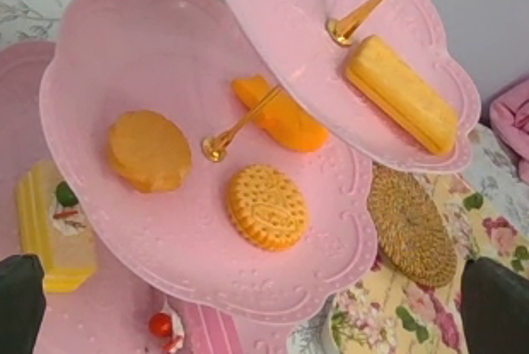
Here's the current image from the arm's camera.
Q: Say someone nudges the woven disc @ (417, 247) straight away from the middle of the picture. Would it slide left or right?
1. right
2. left
A: 1
Q: If the orange biscuit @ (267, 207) were turned to face the woven disc, would it be facing to the right or left in the photo?
1. right
2. left
A: 1
Q: Would a gripper starting at the left edge of the image have more or less risk of hitting the floral tray @ (393, 339) than one at the right edge?
1. less
2. more
A: 1
Q: If the camera had to face the floral tray @ (393, 339) squarely, which way would it rotate, left or right?
1. left
2. right
A: 2
